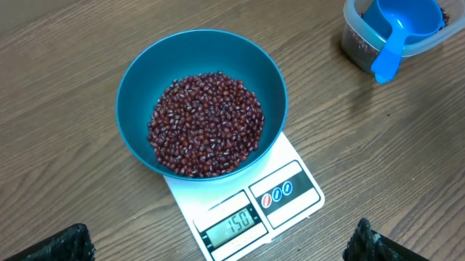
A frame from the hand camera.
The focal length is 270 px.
Aligning the claw with the small blue scoop in the gripper's frame takes 25.6 cm right and 7.4 cm up.
Looking down the gripper's axis, the fingertips are behind the white scale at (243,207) by 17.4 cm.
With respect to the gripper tips, the lateral displacement of the display is 1.5 cm right.
For the fingertips to be even with the bowl at (194,52), the arm must advance 25.9 cm.
Counting only the direction the gripper points, the small blue scoop is ahead of the jaw tips by 34.3 cm.
The remaining forward travel before the fingers are even with the display is 16.3 cm.
